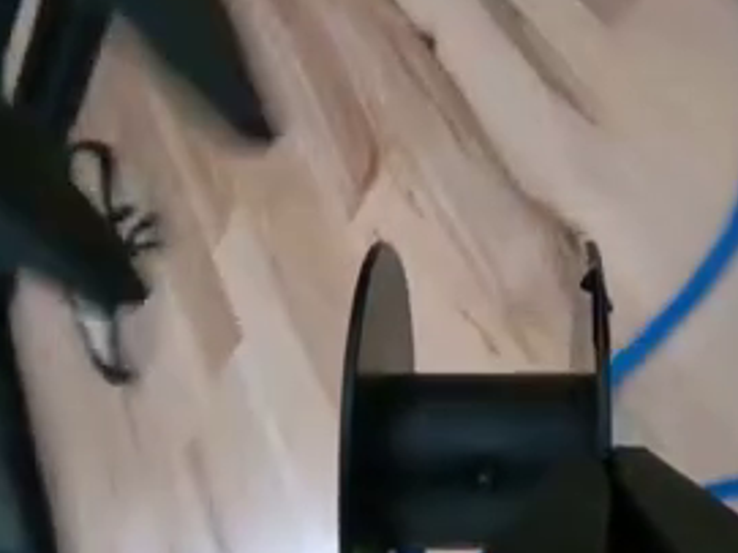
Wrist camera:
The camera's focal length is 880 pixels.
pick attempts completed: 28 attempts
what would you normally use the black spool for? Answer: winding up cable or thread
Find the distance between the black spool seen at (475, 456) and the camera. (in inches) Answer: 4.7
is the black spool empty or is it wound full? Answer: it looks empty, with nothing wound around its core.
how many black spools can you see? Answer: just one
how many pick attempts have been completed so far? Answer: 28 attempts
